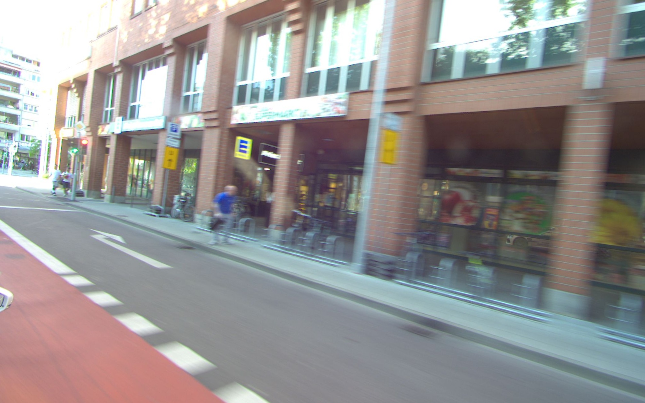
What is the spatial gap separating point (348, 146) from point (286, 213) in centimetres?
411

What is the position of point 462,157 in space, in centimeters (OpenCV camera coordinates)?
(456, -168, 1095)

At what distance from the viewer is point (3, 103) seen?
58.4 m

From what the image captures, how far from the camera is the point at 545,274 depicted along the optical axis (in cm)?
942

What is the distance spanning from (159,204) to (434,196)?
12.1 meters

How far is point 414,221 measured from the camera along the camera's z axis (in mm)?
8022

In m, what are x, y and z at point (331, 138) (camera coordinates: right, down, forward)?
(0.25, -2.46, 11.69)

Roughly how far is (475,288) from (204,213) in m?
8.77

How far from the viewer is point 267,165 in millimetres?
14230

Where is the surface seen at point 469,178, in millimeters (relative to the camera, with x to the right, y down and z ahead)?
(4723, -990, 10775)

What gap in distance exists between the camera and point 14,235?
7414 millimetres

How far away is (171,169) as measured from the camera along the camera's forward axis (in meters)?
14.0

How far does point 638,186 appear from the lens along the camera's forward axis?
8322 millimetres

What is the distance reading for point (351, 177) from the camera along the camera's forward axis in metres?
13.5

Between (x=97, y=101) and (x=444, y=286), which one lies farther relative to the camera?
(x=97, y=101)

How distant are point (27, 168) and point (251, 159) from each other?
72.3 meters

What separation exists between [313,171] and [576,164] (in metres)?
12.1

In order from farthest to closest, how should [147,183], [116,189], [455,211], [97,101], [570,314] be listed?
[147,183] > [97,101] > [116,189] > [455,211] > [570,314]

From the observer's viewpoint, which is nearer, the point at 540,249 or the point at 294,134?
the point at 294,134

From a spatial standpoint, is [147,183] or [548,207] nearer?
[548,207]

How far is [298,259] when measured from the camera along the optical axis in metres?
8.36

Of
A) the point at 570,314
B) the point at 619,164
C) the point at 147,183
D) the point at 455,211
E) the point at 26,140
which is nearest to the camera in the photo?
the point at 570,314

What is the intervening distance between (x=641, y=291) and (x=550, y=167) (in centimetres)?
364
